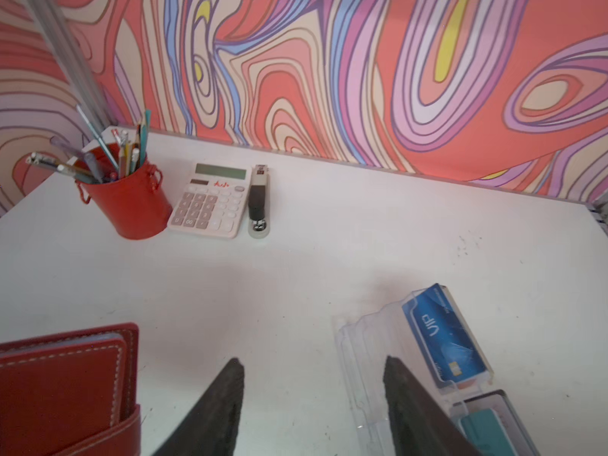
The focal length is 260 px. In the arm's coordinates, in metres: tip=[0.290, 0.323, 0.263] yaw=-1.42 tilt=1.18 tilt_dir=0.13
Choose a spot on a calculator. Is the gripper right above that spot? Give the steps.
Calculator: pixel (212, 203)
Where the gripper would land: (296, 434)
Offset right in the picture ≈ -0.168 m
Offset up in the picture ≈ 0.305 m
Picture right, in the arm's axes = (cos(yaw), sin(yaw)) = (cos(-1.42), sin(-1.42)) = (0.150, -0.989)
Picture up, in the arm's axes = (-sin(yaw), cos(yaw)) = (0.989, 0.150)
Move = offset right × picture right + offset up × picture up = -0.168 × (0.150, -0.989) + 0.305 × (0.989, 0.150) = (0.276, 0.212) m
Target = tip + move = (0.290, 0.323) + (0.276, 0.212) = (0.566, 0.535) m
Length of the move = √(0.276² + 0.212²) = 0.348 m
Lined up (within 0.02 m)? 0.348 ≥ 0.02, so no
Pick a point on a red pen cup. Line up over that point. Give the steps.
Red pen cup: pixel (131, 200)
Where the gripper would land: (296, 434)
Offset right in the picture ≈ -0.259 m
Offset up in the picture ≈ 0.248 m
Picture right, in the arm's axes = (cos(yaw), sin(yaw)) = (cos(-1.42), sin(-1.42)) = (0.150, -0.989)
Picture up, in the arm's axes = (-sin(yaw), cos(yaw)) = (0.989, 0.150)
Move = offset right × picture right + offset up × picture up = -0.259 × (0.150, -0.989) + 0.248 × (0.989, 0.150) = (0.206, 0.293) m
Target = tip + move = (0.290, 0.323) + (0.206, 0.293) = (0.496, 0.616) m
Length of the move = √(0.206² + 0.293²) = 0.358 m
Lined up before moving (within 0.02 m)? 0.358 ≥ 0.02, so no
